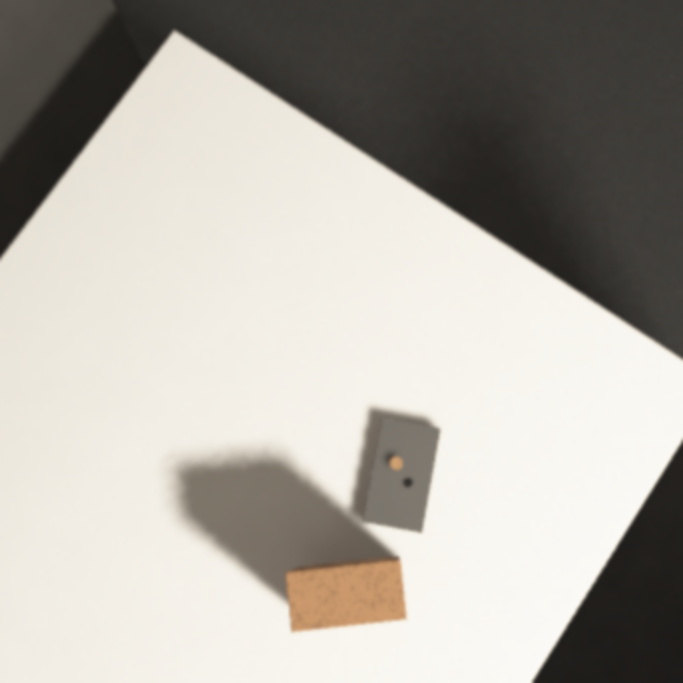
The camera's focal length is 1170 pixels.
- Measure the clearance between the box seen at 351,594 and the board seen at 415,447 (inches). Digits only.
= 0.9
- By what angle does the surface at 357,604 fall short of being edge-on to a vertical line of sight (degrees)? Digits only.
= 90
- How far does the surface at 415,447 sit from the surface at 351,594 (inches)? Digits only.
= 7.1
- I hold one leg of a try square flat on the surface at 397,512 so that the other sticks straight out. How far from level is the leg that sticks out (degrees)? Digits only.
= 90
